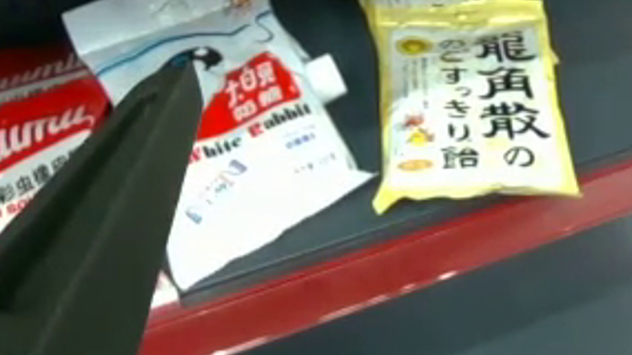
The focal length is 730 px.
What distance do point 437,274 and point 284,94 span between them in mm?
155

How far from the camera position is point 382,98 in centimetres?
51.2

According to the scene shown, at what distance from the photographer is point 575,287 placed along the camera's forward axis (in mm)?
823

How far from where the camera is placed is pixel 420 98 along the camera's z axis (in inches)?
19.33

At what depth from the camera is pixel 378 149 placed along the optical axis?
0.491 m

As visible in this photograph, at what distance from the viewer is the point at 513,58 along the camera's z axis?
0.510 m

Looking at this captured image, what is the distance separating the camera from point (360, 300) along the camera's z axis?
47.1 centimetres

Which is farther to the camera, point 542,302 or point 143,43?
point 542,302

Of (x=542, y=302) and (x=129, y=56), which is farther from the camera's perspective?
(x=542, y=302)

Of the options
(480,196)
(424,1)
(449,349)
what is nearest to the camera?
(480,196)

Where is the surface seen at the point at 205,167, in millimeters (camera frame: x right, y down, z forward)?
(-67, -7, 468)

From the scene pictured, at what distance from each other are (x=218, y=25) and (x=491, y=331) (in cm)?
47.8

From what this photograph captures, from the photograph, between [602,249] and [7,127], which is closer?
[7,127]

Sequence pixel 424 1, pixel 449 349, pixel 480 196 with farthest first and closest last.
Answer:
1. pixel 449 349
2. pixel 424 1
3. pixel 480 196

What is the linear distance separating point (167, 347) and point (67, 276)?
0.381m

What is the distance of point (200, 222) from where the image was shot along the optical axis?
1.505 ft

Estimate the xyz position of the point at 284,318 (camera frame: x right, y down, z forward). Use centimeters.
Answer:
(-1.7, 8.7, 46.5)

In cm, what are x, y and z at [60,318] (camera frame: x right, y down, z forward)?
(-2.6, 1.5, 8.3)

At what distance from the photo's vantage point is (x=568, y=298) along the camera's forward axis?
815mm

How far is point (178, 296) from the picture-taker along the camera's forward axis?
450 millimetres

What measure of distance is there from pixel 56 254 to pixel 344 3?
532mm

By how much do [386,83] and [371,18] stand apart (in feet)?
0.262

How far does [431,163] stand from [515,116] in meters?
0.069
